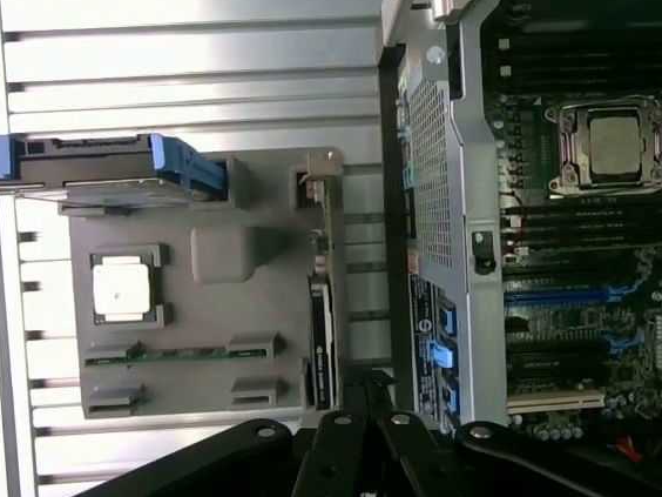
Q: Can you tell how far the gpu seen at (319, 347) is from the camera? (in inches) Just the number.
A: 11.8
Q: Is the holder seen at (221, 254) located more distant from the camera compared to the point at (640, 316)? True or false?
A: false
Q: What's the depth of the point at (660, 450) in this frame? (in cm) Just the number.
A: 33.3
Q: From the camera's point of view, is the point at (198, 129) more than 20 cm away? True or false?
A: true
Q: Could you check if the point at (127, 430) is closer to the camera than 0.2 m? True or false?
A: false
